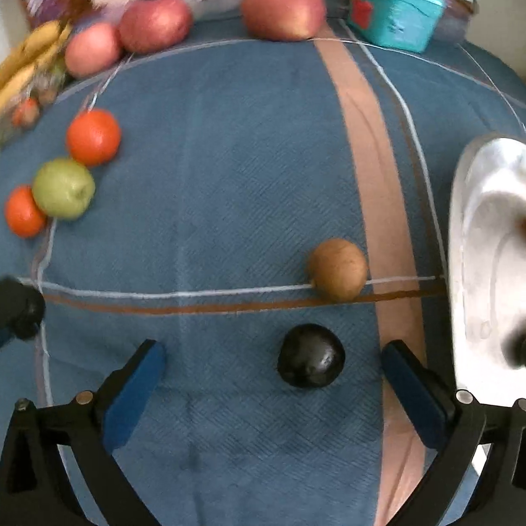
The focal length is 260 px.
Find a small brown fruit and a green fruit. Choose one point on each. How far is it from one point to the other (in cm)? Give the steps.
Small brown fruit: at (336, 267), depth ≈ 9.7 cm
Green fruit: at (63, 185), depth ≈ 10.4 cm
Offset in the image plane ≈ 14.8 cm
Depth offset = 10.4 - 9.7 = 0.7 cm
Straight-line distance = √(offset in the image plane² + depth offset²) = √(14.8² + 0.7²) = 14.8 cm
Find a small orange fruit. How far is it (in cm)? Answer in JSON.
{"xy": [94, 132], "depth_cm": 11.2}
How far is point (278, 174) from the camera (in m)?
0.127
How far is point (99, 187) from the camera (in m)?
0.131
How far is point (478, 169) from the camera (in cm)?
10.5
